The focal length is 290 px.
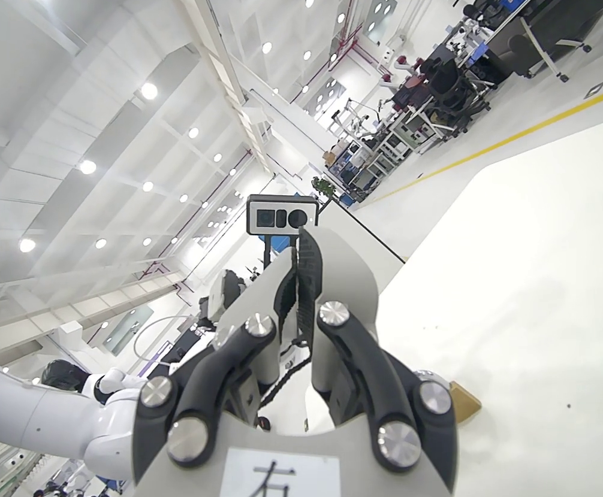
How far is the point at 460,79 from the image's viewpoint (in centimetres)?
390.0

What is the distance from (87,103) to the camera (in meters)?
2.65

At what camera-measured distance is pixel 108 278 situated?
4888mm

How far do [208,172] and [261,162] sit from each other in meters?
1.23

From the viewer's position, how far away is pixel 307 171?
6.14 m

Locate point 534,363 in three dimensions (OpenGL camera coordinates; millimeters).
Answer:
(192, -94, -238)

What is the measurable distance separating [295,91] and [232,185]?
2.42 meters

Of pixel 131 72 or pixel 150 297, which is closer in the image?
pixel 131 72

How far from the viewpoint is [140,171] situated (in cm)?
408.9

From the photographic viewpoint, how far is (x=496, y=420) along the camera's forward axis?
23.1 centimetres

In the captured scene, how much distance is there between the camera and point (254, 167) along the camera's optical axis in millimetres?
6259

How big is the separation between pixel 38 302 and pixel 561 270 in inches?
215.67

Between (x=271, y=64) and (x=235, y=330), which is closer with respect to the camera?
(x=235, y=330)

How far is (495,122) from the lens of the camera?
3.27m

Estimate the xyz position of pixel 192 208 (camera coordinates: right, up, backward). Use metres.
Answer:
(-2.346, 0.898, -5.996)

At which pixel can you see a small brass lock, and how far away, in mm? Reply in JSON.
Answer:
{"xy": [466, 403], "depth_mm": 252}

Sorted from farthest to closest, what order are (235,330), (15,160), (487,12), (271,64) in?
(271,64)
(487,12)
(15,160)
(235,330)

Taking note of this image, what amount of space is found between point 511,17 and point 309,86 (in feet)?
14.27
